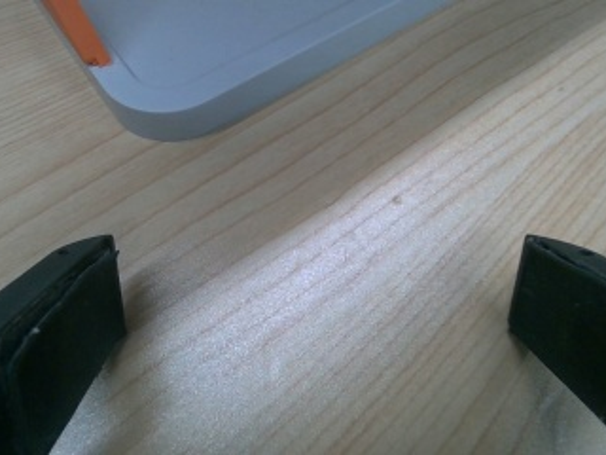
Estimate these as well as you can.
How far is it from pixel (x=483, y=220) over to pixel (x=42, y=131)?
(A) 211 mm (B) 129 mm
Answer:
B
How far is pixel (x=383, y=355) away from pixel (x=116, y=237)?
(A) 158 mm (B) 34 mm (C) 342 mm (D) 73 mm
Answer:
D
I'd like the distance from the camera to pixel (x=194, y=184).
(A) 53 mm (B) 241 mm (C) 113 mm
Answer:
C
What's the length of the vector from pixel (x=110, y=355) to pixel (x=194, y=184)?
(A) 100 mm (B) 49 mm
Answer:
B
